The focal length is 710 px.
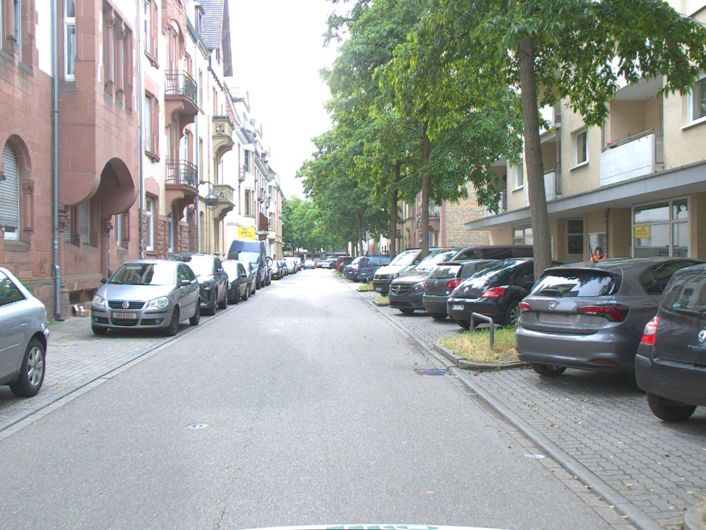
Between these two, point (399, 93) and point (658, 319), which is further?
point (399, 93)

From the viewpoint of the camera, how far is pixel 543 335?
867 cm

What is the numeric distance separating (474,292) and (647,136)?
12795mm

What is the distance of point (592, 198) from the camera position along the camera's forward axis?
22166 mm

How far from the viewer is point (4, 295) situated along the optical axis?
778cm

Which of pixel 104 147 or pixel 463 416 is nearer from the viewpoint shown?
pixel 463 416

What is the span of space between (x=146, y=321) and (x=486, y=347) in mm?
6568

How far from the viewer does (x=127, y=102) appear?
20.3 meters

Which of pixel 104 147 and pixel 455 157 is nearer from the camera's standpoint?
pixel 104 147

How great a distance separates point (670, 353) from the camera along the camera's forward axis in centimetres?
645

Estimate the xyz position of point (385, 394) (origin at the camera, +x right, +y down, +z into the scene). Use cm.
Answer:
(38, 143, 829)

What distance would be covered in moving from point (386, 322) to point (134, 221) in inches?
434

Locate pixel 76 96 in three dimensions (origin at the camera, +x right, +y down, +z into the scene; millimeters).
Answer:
(-6614, -3852, 16944)

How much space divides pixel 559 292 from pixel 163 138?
23200 mm

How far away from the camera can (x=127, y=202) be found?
20.6 m

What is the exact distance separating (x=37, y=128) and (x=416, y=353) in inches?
397

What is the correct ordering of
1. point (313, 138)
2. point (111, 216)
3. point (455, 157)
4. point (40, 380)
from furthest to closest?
point (313, 138), point (455, 157), point (111, 216), point (40, 380)

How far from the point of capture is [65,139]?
17.0 metres

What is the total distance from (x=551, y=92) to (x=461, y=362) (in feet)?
25.1

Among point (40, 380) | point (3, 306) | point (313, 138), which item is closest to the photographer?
point (3, 306)

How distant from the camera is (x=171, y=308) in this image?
13.9 metres

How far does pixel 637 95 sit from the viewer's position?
927 inches

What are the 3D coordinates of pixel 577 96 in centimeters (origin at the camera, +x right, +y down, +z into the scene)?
(488, -349, 1552)
